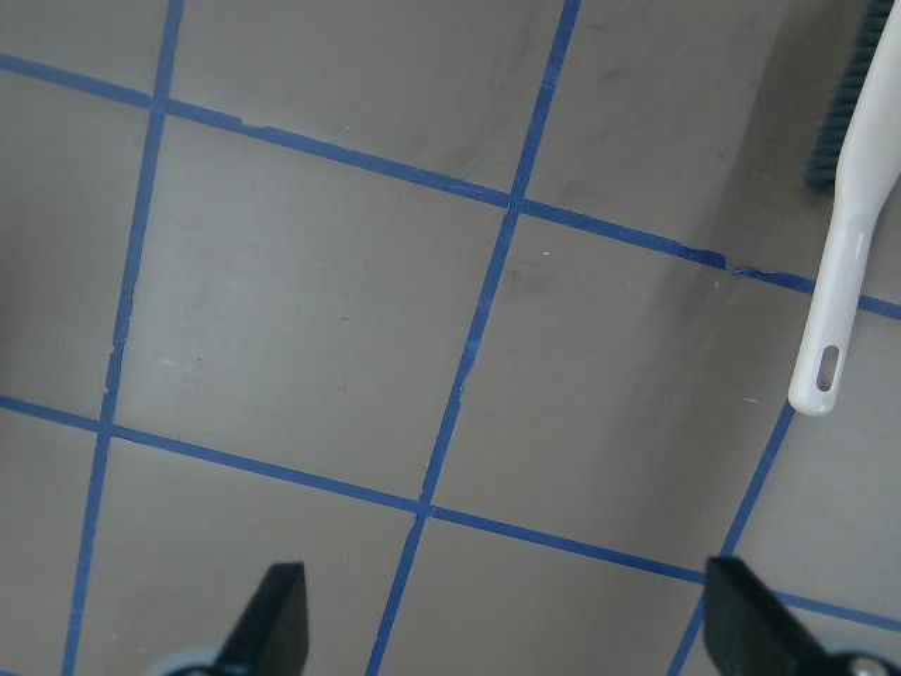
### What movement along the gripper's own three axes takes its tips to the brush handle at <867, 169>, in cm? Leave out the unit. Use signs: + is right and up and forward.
23.3, 13.7, 23.6

